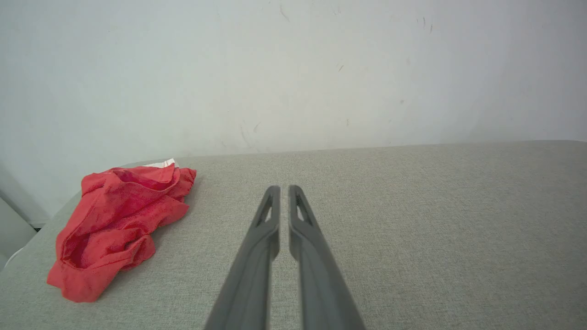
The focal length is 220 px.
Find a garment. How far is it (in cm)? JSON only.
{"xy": [119, 225], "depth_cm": 24.5}
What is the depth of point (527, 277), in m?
0.20
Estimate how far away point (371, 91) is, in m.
0.52
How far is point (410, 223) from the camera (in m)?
0.27
